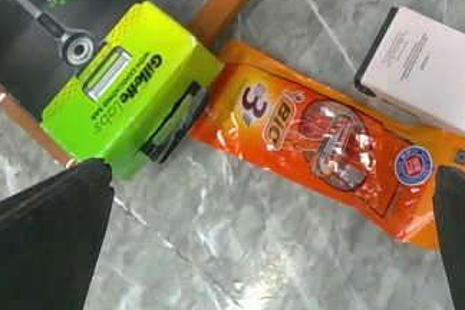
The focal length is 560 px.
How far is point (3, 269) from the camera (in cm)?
9.5
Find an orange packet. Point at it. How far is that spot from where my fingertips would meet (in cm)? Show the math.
Where the fingertips would meet: at (271, 175), depth ≈ 14.9 cm
Orange packet: at (271, 118), depth ≈ 36.4 cm
Ahead = object depth - fingertip depth = 36.4 - 14.9 = 21.5 cm
Right of the fingertips ≈ -0.8 cm
Down from the fingertips ≈ -1.1 cm
Total distance = sqrt(ahead^2 + right^2 + down^2) = sqrt(21.5^2 + (-0.8)^2 + (-1.1)^2) = 21.5 cm
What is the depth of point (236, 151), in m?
0.37
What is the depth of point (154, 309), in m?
0.37
